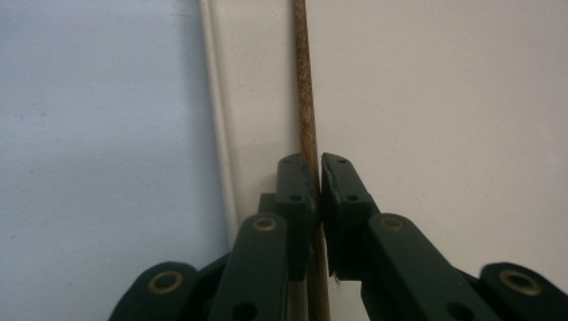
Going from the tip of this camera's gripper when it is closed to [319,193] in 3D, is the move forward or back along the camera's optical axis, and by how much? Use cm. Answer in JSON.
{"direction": "back", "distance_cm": 1.8}

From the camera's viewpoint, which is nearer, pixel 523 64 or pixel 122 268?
pixel 122 268

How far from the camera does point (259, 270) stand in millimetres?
55

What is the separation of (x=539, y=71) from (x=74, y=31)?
28.6 centimetres

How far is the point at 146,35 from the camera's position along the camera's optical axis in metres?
0.11

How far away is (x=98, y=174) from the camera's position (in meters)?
0.10

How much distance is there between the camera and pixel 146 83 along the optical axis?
0.11m

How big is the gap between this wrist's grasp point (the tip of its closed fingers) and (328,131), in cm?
2.8

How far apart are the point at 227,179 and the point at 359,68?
8.9 centimetres

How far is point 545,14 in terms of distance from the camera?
23.8cm

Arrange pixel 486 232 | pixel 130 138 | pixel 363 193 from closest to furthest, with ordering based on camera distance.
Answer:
1. pixel 363 193
2. pixel 130 138
3. pixel 486 232

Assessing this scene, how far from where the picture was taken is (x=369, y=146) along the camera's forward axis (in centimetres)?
13.7

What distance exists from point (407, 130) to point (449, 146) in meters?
0.03

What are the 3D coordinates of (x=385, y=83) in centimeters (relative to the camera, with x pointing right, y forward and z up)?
(5.3, 15.1, 4.0)

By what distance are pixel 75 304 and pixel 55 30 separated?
9.1 centimetres

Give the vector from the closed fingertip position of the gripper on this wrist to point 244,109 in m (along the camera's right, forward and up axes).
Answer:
(-0.026, 0.004, 0.028)

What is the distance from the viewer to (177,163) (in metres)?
0.10

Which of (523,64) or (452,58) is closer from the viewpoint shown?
(452,58)

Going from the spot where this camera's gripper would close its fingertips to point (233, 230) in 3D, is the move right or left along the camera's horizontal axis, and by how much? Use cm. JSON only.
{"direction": "left", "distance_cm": 2.8}

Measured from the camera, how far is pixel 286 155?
0.12m

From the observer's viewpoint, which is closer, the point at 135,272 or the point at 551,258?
the point at 135,272

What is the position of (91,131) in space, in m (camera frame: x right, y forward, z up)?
(-0.065, 0.097, 0.010)

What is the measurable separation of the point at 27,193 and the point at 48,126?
0.072ft

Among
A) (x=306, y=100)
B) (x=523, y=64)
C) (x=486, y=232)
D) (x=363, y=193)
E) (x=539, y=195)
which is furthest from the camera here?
(x=523, y=64)

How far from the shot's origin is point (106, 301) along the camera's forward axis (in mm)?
87

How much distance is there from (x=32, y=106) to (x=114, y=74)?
0.087 feet

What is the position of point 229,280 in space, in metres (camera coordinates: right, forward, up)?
(-0.010, 0.053, -0.022)
